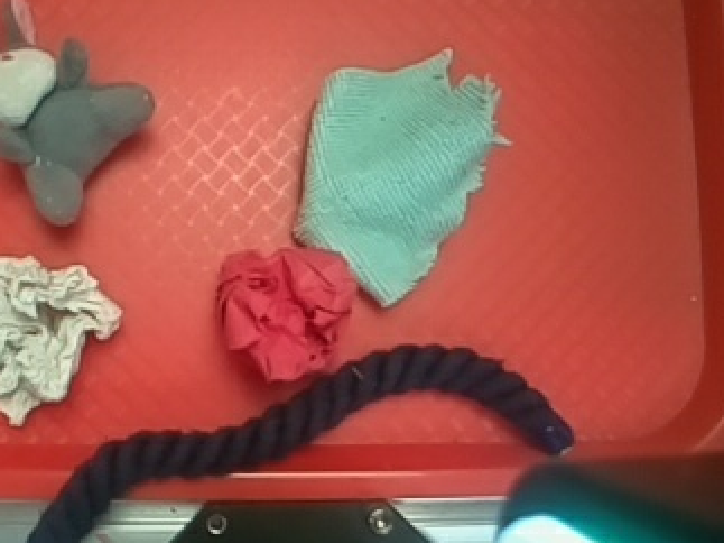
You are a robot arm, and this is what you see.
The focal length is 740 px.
Query: what depth is the paper located at (16, 330) at
I need it in inches.
Result: 9.6 inches
Query: Pixel (409, 216) and the paper located at (16, 330): distance in inches?
Result: 5.7 inches
Query: What depth would a depth sensor at the camera report for pixel (184, 61) in inches?
Result: 10.8 inches
Query: How far is pixel (409, 216) from where the picture was taken in inches?
Result: 10.6 inches
Query: How far does pixel (442, 438) lie from the point of view of this shot in inches?
Result: 10.9 inches
